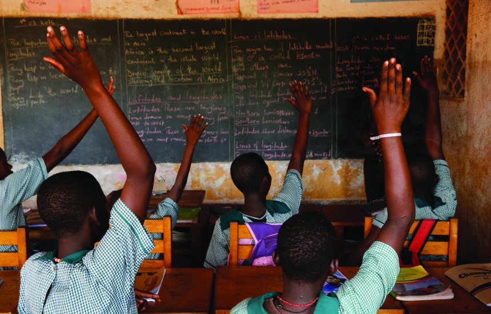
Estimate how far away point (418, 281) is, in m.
1.567
